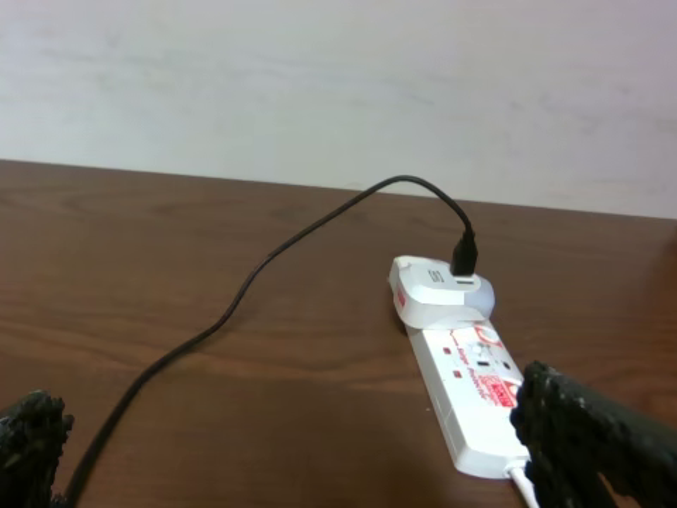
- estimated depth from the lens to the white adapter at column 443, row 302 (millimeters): 327
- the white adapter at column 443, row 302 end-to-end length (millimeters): 155
